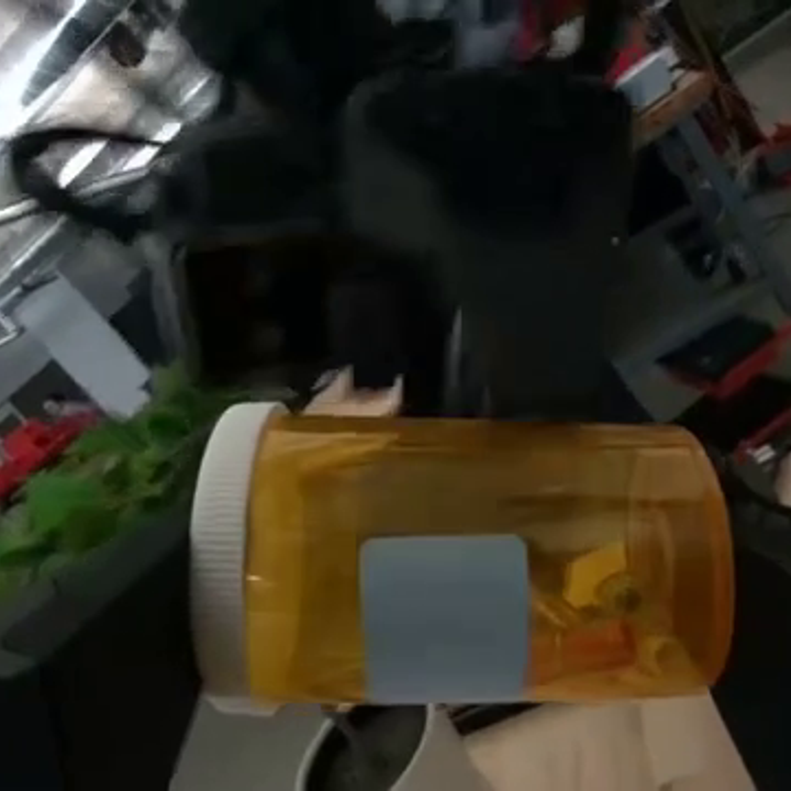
**To have a horizontal scan of the image reach the white cap at column 227, row 462 before the bottle at column 447, row 561, should it begin at the right or left edge?**
Left.

**Which has fewer pixel columns between it and the image's left edge: the white cap at column 227, row 462 or the bottle at column 447, row 561?**
The white cap.

